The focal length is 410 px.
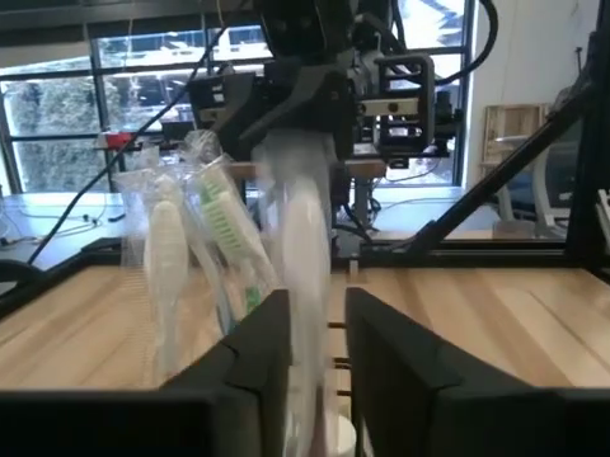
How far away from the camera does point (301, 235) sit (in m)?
0.159

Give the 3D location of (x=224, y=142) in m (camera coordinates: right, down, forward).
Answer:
(-0.046, -0.048, 0.230)

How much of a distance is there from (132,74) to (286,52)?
469.1 centimetres

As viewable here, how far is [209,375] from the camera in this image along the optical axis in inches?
2.41

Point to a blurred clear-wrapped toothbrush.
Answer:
(303, 241)

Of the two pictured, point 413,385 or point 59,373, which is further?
point 59,373

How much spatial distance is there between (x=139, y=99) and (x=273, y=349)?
4.887 metres

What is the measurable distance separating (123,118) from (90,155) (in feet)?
1.925

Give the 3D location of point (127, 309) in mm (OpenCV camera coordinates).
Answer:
(-213, 97, 482)

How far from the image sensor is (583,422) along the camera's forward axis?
0.120 ft

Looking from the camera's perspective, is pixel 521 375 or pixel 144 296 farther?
pixel 144 296

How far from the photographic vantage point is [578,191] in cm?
55.4

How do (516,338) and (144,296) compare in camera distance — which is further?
(144,296)

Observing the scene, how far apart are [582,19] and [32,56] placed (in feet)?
17.665

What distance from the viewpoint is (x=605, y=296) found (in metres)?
0.489

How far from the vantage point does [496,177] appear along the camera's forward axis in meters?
0.550

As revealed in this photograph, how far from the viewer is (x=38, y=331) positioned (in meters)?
0.431

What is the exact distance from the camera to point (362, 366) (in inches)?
3.47
